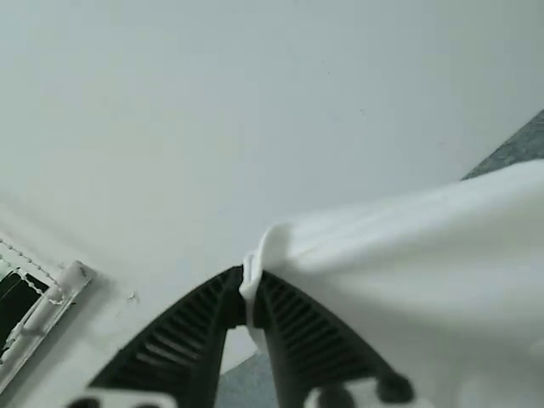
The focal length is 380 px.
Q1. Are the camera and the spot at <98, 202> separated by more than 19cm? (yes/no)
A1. Yes

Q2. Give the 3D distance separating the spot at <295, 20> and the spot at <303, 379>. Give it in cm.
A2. I get 36.2cm.

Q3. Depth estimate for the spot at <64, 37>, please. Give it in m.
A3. It's 0.399m away.

